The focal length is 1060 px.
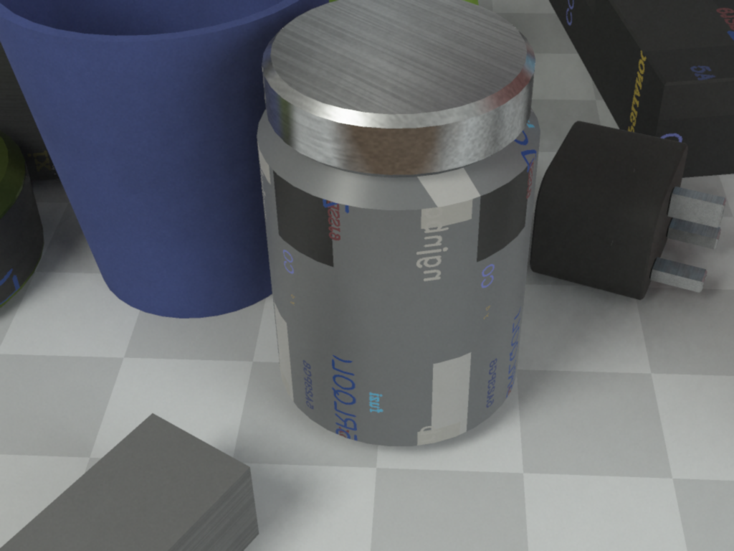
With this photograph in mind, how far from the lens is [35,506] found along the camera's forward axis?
260 mm

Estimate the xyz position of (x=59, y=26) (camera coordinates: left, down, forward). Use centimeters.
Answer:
(8.8, -7.1, 30.6)

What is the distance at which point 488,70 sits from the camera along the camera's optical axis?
22.3 centimetres

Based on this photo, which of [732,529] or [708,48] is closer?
[732,529]

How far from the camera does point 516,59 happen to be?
22.6 centimetres

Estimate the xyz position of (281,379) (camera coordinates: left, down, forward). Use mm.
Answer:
(24, 28, 293)

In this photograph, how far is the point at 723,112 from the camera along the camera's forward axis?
34.7 cm

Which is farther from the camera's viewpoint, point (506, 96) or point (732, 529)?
point (732, 529)

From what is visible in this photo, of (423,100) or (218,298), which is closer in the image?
(423,100)

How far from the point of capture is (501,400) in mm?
274

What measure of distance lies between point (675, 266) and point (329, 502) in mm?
126

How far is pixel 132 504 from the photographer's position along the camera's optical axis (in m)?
0.230

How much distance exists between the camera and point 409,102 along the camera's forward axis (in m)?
0.213

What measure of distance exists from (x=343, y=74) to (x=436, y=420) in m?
0.089

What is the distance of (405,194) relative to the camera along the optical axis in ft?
0.720

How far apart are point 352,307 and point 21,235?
12.5cm

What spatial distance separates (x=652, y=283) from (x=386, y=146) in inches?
5.48

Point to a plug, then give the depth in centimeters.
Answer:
(620, 212), 29.5 centimeters
